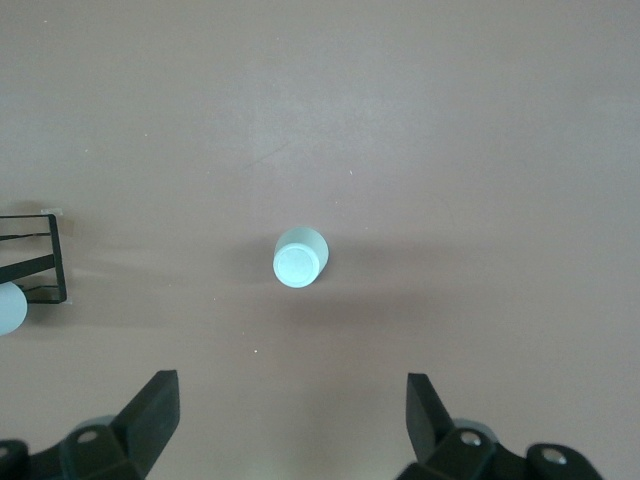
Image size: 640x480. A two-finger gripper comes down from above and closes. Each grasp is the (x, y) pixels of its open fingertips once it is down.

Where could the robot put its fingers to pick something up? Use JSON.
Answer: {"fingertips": [[270, 246], [328, 268]]}

